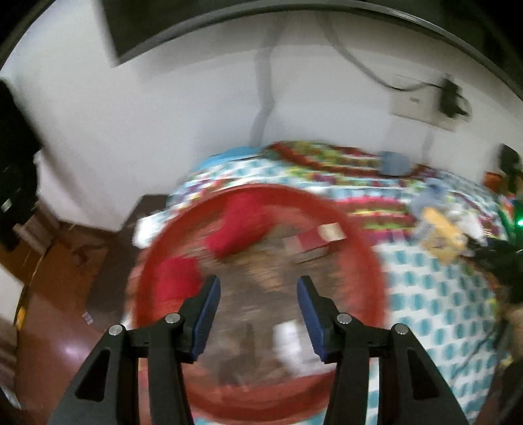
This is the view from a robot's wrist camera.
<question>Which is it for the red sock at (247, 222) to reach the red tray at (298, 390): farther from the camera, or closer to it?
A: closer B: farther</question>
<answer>A: closer</answer>
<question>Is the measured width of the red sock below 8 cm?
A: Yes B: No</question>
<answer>A: Yes</answer>
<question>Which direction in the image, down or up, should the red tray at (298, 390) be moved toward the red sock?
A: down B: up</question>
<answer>B: up</answer>
